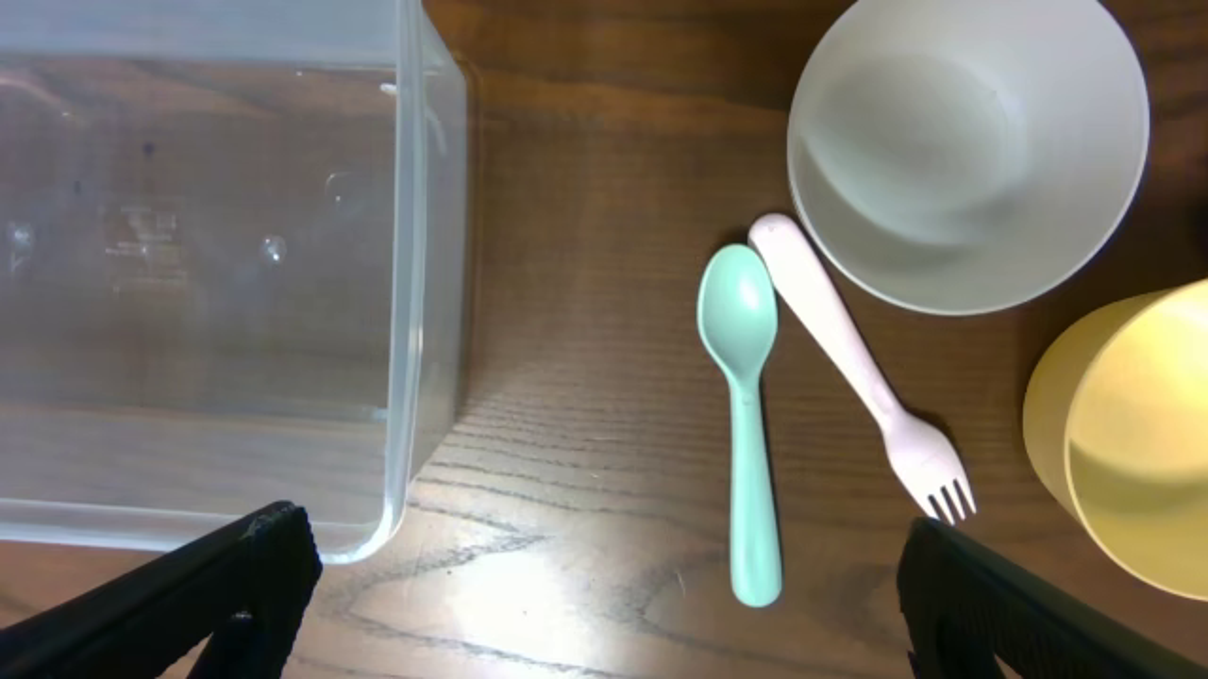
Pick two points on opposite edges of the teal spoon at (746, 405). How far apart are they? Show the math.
True span ≈ 16.1 cm
Opposite edges: (730, 245), (766, 604)
Span in pixels = √((766 − 730)² + (604 − 245)²) = 361 px
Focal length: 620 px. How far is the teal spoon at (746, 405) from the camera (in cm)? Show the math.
Depth = focal length × true span / span in pixels = 620 × 16.1 / 361 = 27.7 cm
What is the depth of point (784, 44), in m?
0.253
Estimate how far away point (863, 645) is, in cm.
27.7
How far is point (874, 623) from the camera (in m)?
0.276
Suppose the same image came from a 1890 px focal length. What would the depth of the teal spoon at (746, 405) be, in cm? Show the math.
Depth = focal length × true span / span in pixels = 1890 × 16.1 / 361 = 84.3 cm
